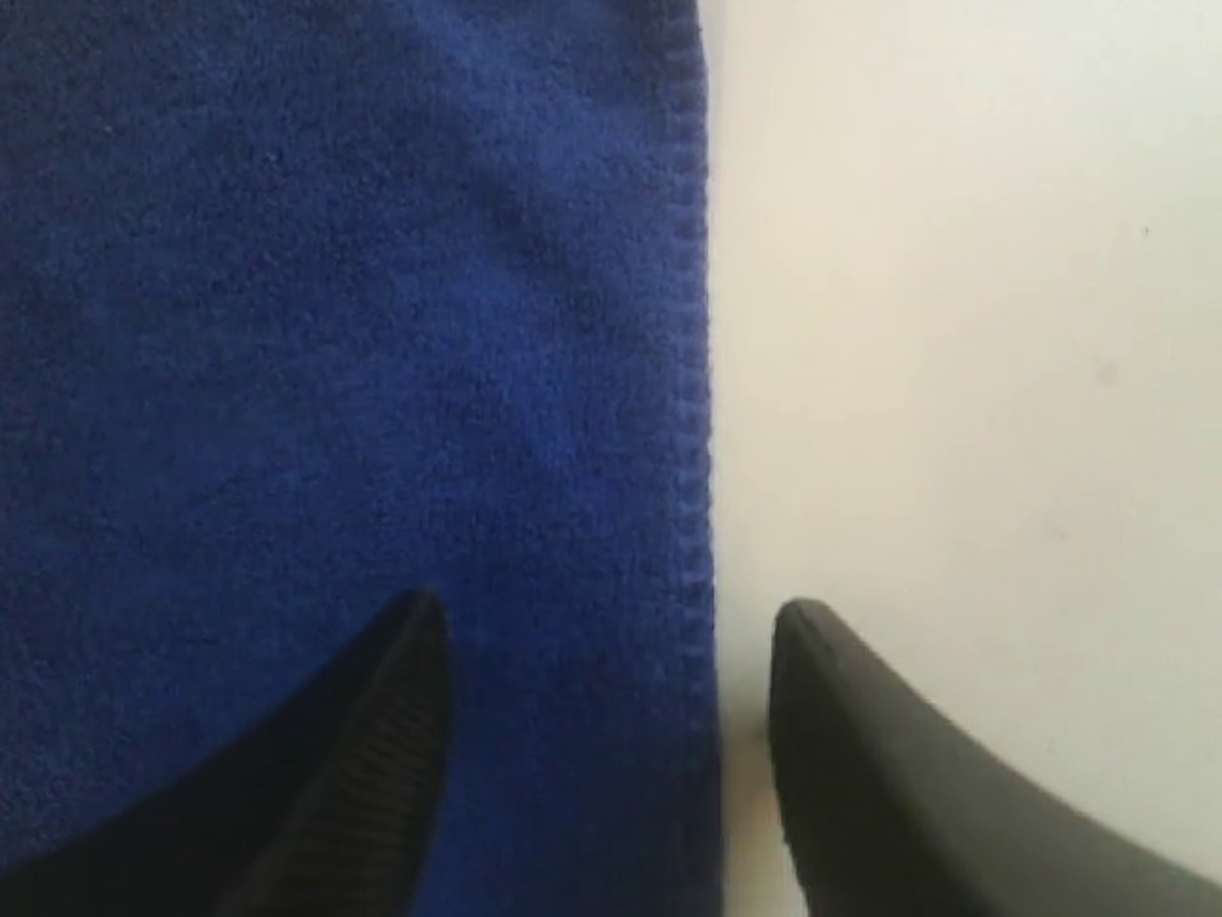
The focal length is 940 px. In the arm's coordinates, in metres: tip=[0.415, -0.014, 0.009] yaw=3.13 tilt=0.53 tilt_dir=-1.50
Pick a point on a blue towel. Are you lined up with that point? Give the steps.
Blue towel: at (354, 262)
Where the gripper would land: (604, 664)
Gap right in the image ≈ -0.038 m
Gap up in the image ≈ 0.057 m
Image right, in the arm's axes = (cos(yaw), sin(yaw)) = (cos(3.13), sin(3.13)) = (-1.000, 0.012)
Image up, in the arm's axes = (-sin(yaw), cos(yaw)) = (-0.012, -1.000)
Move = gap right · image right + gap up · image up = -0.038 · (-1.000, 0.012) + 0.057 · (-0.012, -1.000) = (0.037, -0.057) m
Target = tip + move = (0.415, -0.014) + (0.037, -0.057) = (0.452, -0.071) m
Length of the move = √(0.037² + (-0.057)²) = 0.068 m
Lined up (within 0.02 m)? 0.068 ≥ 0.02, so no
